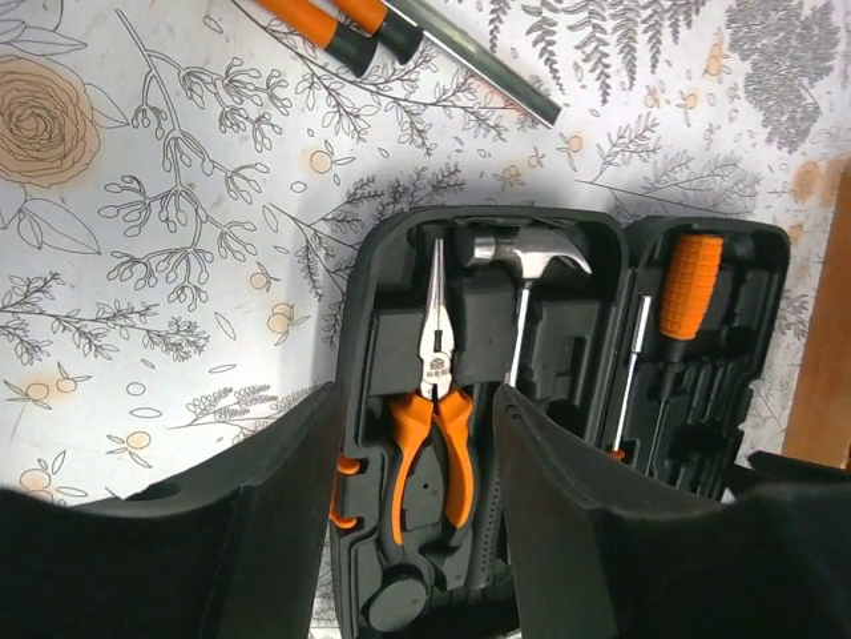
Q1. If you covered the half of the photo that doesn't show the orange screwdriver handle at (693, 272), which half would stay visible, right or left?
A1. right

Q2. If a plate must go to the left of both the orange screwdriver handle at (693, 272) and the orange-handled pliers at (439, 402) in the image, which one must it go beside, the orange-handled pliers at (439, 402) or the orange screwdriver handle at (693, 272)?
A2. the orange-handled pliers

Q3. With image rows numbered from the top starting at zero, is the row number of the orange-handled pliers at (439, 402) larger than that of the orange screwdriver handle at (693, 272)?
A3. yes

